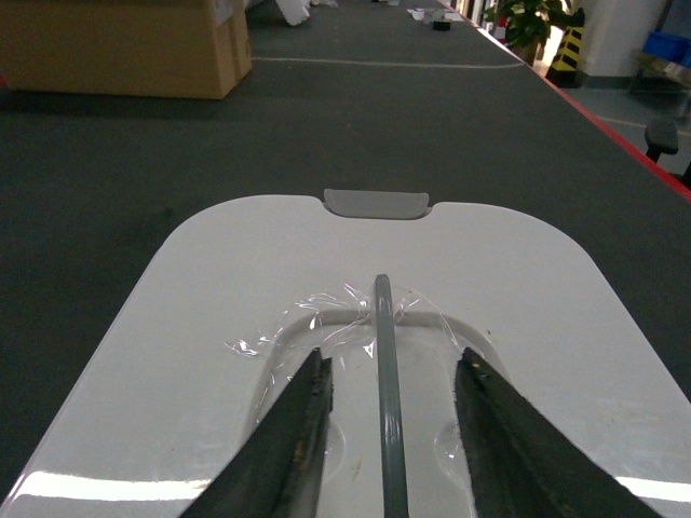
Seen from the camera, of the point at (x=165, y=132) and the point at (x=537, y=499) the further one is the point at (x=165, y=132).
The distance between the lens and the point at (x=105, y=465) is 12.8 centimetres.
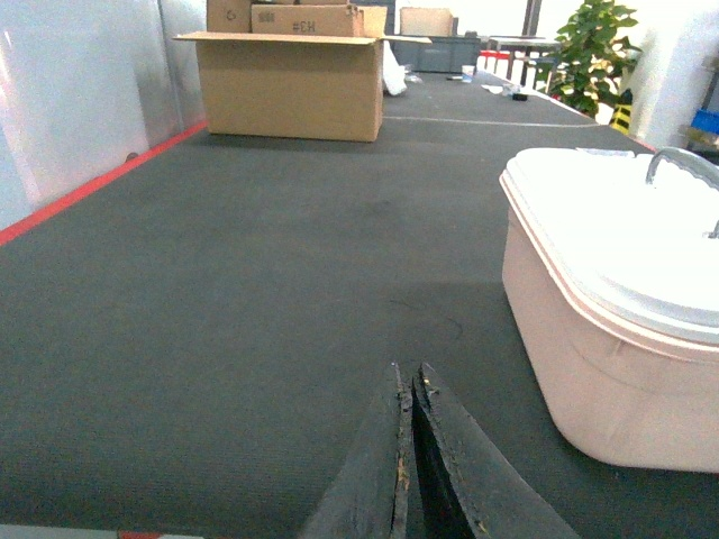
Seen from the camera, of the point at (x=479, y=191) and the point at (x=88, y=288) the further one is the point at (x=479, y=191).
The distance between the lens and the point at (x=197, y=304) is 51.8 centimetres.
